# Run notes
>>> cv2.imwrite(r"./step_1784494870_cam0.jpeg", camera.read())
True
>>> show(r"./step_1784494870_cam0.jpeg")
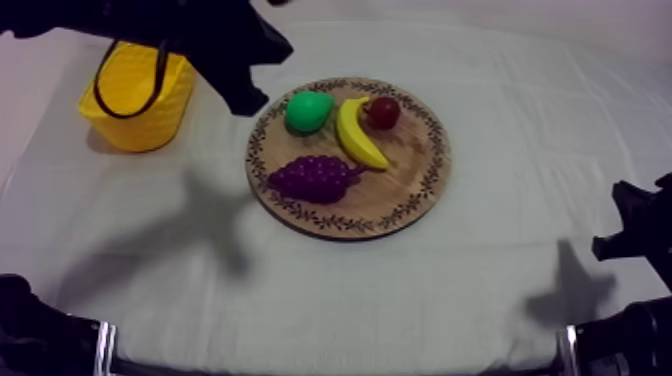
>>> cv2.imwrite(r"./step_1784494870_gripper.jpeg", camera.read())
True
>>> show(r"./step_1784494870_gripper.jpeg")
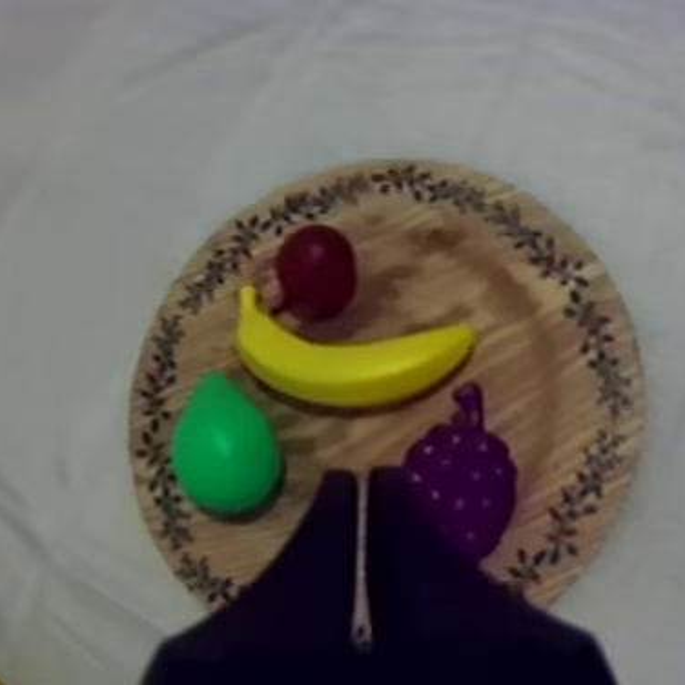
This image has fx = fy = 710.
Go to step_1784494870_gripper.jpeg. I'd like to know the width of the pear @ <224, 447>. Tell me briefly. The real width of the pear @ <224, 447> is roughly 7.2 cm.
